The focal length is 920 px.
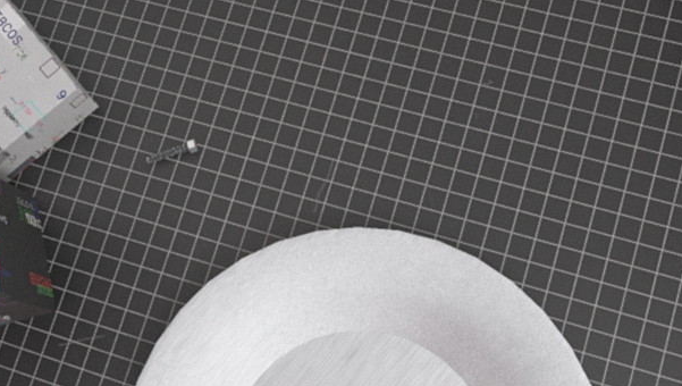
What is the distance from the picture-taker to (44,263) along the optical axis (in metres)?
0.470

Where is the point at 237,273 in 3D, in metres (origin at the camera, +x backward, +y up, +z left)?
(-0.445, -0.039, 0.050)

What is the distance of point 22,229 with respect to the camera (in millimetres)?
451

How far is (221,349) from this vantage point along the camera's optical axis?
0.446 m

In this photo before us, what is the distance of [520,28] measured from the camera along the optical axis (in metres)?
0.482

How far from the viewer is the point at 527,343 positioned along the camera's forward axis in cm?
43.1

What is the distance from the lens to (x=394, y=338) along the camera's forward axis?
44.8 cm

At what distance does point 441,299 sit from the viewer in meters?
0.442

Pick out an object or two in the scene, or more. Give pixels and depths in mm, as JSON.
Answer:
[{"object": "bolt", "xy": [174, 151], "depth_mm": 478}]

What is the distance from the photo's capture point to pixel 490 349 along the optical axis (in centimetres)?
43.7
